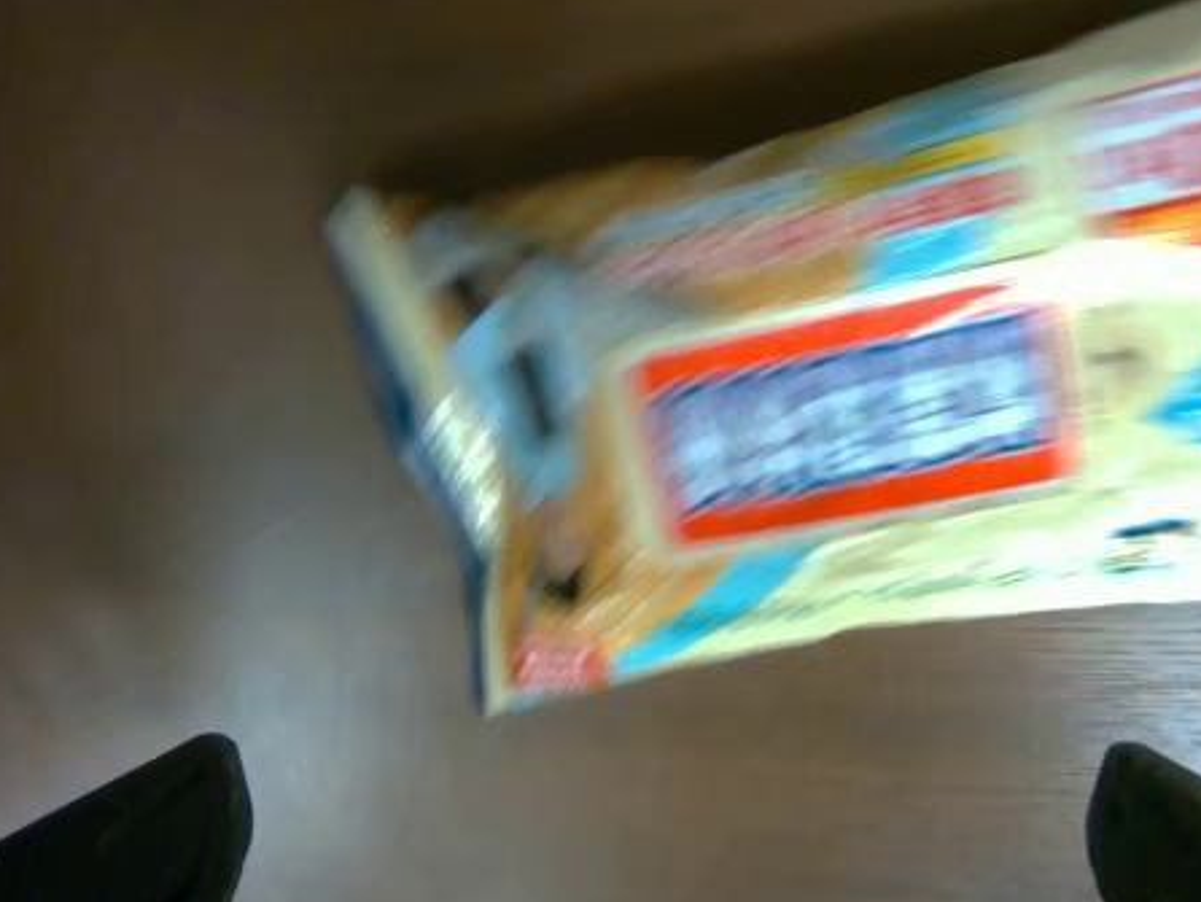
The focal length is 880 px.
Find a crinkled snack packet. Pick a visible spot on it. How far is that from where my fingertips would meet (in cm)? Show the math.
Where the fingertips would meet: pixel (663, 786), depth ≈ 9.5 cm
Crinkled snack packet: pixel (962, 359), depth ≈ 17.4 cm
Forward = object depth - fingertip depth = 17.4 - 9.5 = 7.9 cm
Right of the fingertips ≈ 6.0 cm
Down from the fingertips ≈ -5.6 cm
Straight-line distance = √(forward² + right² + down²) = √(7.9² + 6.0² + (-5.6)²) = 11.4 cm
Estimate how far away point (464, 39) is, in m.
0.20
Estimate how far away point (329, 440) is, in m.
0.25
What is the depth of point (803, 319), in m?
0.17
